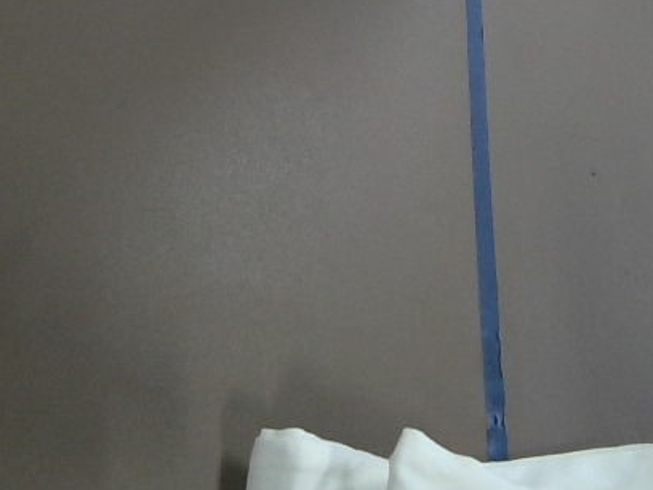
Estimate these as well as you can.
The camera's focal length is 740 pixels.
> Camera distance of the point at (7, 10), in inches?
9.0 inches
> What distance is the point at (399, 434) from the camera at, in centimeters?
25.8 centimeters
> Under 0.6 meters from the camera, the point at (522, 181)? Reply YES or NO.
YES
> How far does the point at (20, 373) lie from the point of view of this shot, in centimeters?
20.2 centimeters
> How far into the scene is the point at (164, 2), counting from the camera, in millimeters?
259 millimeters
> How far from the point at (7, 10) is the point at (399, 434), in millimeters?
187 millimeters
